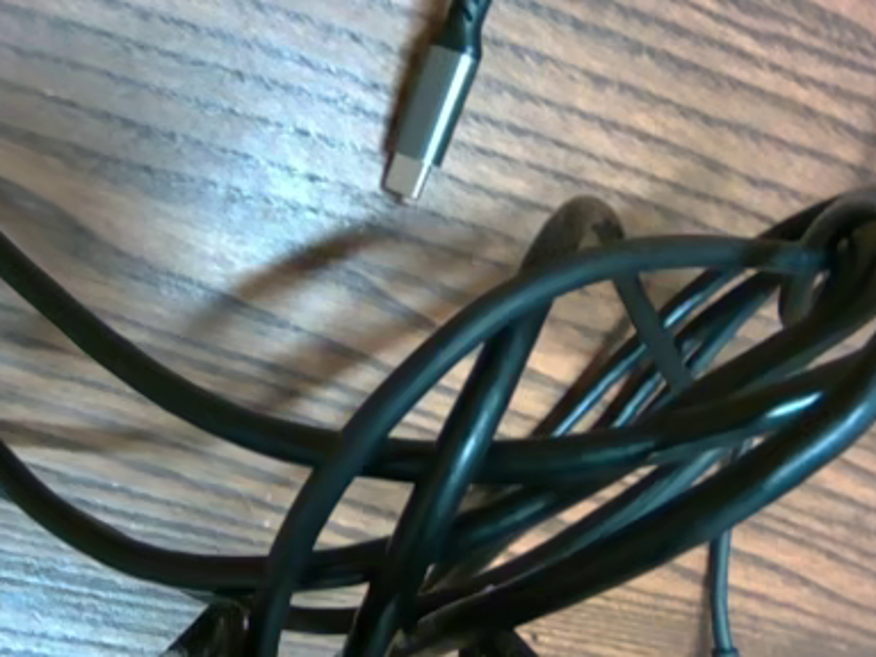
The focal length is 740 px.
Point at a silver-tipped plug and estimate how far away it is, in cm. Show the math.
Position in the image: (445, 76)
Opposite edges: (399, 194), (456, 50)
Apparent span = √((456 − 399)² + (194 − 50)²) = 155 px
Physical span ≈ 3.0 cm
Distance from the camera = focal length × physical span ÷ apparent span = 740 × 3.0 ÷ 155 = 14.3 cm
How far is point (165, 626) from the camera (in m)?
0.151
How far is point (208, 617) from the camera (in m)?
0.087
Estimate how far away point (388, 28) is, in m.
0.143
